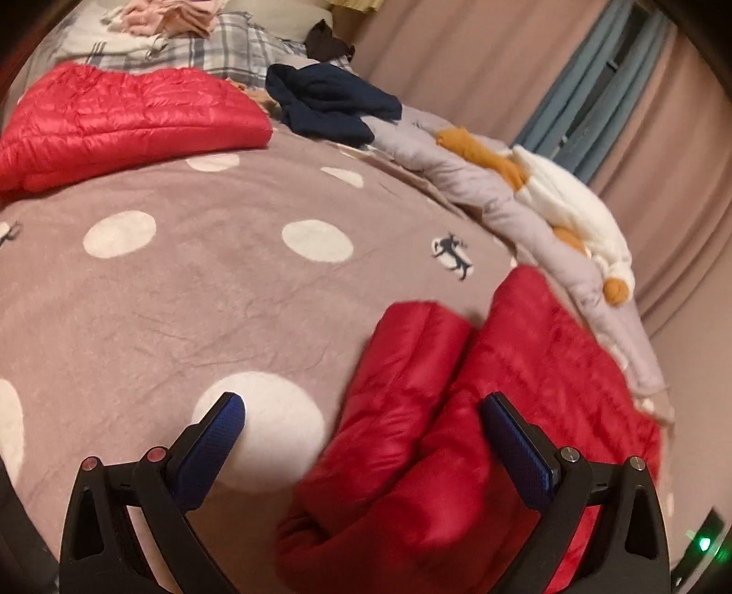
Prompt: Give a pixel on the polka-dot bed, and its distance along the optical axis in centimeters. It may not be in the frame, in which case answer "missing".
Response: 183,320, 14.7 centimetres

